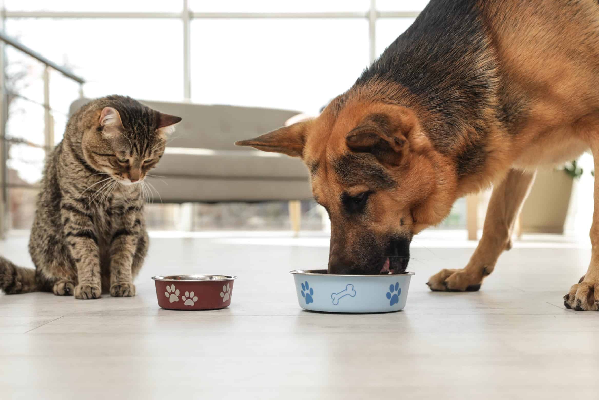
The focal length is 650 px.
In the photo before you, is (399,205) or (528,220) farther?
(528,220)

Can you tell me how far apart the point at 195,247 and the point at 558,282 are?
3.04 meters

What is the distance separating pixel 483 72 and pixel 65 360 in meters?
1.30

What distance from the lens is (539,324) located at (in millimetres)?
1424

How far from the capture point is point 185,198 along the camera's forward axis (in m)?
6.10

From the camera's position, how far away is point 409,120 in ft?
5.55

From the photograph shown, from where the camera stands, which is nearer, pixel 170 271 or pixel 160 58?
pixel 170 271

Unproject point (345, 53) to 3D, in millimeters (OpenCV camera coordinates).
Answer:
(621, -1984, 8846)

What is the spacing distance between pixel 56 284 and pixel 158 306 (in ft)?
1.73

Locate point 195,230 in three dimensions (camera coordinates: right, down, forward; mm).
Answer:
(-1370, 401, 8585)

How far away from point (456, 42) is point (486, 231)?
0.72m

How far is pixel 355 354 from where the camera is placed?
112 centimetres

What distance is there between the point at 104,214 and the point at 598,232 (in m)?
1.50

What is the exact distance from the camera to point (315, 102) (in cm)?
875

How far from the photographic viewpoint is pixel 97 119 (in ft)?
7.24

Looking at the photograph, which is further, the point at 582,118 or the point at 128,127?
the point at 128,127

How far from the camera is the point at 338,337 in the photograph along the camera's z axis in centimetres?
128

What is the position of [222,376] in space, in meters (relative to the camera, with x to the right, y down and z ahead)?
(-0.11, 0.26, 0.96)

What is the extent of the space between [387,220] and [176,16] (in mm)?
7757

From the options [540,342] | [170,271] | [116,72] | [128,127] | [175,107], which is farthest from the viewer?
[116,72]

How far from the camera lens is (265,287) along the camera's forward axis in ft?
7.36

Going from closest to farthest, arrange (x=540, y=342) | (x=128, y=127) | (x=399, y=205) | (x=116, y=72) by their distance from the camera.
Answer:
(x=540, y=342) → (x=399, y=205) → (x=128, y=127) → (x=116, y=72)

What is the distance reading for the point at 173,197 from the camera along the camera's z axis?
6059 mm
